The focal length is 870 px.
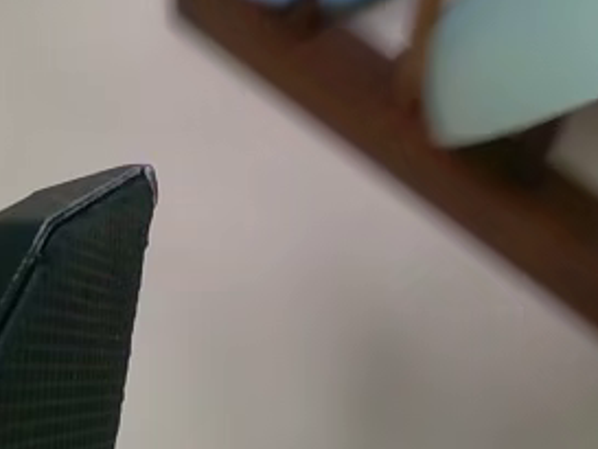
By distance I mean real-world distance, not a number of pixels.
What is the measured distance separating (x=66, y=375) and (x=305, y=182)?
0.16m

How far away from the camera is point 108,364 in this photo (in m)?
0.09

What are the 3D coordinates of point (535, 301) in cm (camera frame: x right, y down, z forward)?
(5.9, 1.9, 21.6)

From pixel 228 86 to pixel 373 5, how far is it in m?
0.06

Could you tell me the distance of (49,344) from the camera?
0.243ft

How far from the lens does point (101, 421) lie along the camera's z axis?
87 mm

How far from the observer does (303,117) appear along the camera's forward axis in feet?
0.82

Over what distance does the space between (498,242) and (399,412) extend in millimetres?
55

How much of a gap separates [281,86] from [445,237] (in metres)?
0.07

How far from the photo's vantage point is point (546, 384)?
20.2 cm

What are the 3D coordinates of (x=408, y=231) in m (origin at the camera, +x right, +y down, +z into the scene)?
(0.029, 0.001, 0.227)

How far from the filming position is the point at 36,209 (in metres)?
0.08

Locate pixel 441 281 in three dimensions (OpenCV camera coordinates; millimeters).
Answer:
(36, 14, 218)

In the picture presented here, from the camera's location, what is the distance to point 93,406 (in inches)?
3.33

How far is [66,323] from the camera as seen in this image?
0.08 meters

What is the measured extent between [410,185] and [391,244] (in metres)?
0.02

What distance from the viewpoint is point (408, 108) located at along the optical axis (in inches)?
9.10
